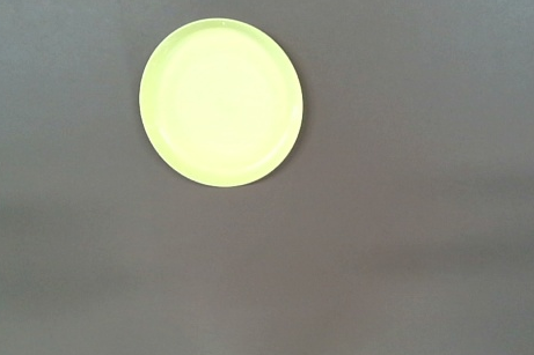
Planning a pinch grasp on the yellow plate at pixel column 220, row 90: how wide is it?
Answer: Approx. 18.5 cm.
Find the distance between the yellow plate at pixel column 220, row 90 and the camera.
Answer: Approx. 51.5 cm.
